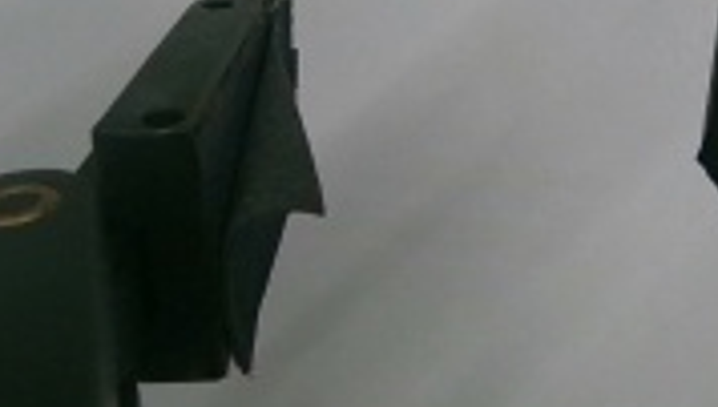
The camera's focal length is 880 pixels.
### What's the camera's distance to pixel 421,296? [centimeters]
15.4 centimeters

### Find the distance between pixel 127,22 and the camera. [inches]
6.2 inches

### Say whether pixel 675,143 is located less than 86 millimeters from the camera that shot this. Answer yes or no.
no

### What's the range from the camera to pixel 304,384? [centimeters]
15.0 centimeters

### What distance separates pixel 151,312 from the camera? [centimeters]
8.4 centimeters

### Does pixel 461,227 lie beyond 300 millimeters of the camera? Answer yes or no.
no

